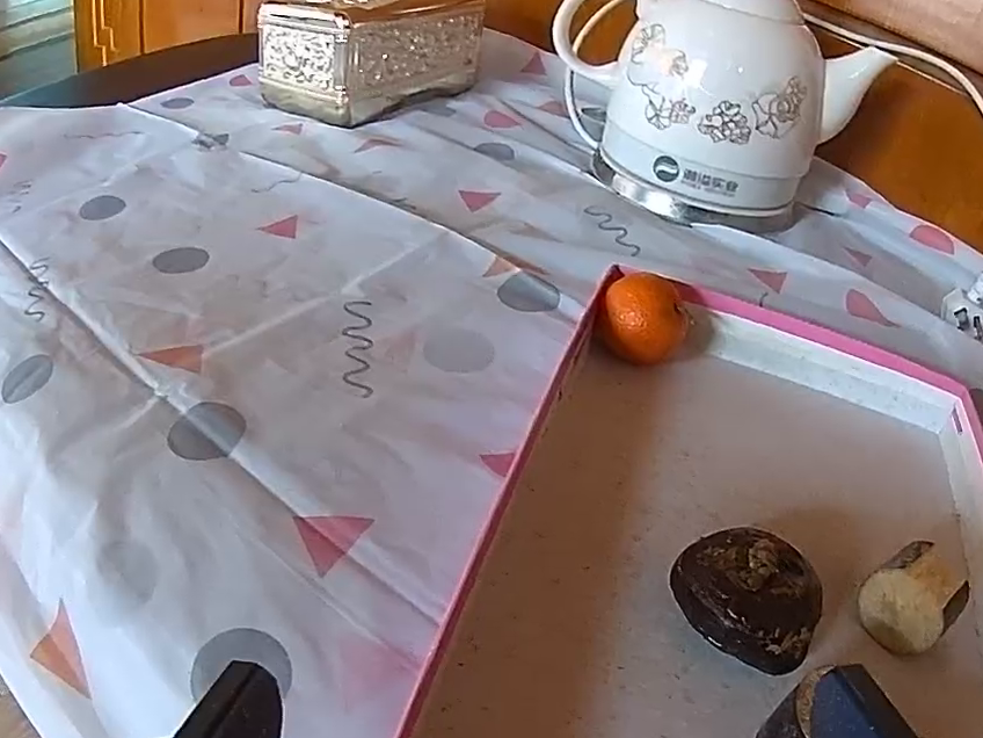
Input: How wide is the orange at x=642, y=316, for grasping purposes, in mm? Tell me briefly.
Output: About 36 mm.
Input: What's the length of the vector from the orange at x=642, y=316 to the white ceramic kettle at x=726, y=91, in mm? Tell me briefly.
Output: About 203 mm, straight-line.
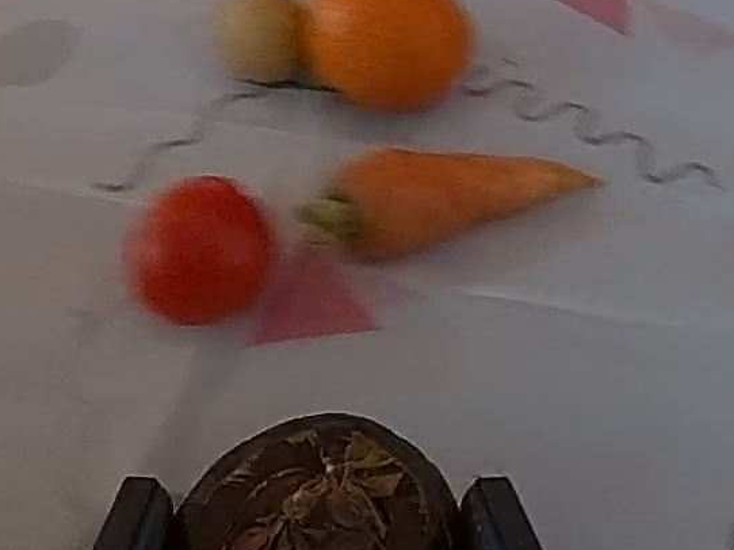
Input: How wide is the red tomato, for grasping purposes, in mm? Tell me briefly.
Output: About 27 mm.
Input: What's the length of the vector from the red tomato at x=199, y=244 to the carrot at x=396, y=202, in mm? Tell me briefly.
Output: About 40 mm, straight-line.
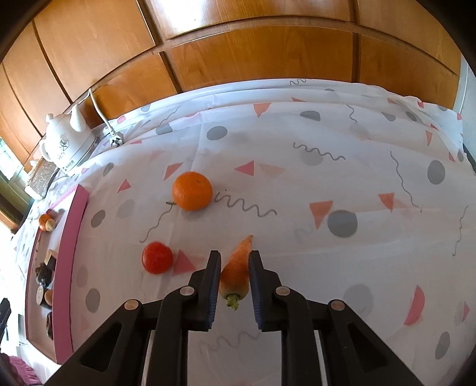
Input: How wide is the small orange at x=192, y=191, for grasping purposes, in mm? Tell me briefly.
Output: About 39 mm.
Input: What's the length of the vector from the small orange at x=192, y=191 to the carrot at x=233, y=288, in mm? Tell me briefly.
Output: About 98 mm, straight-line.
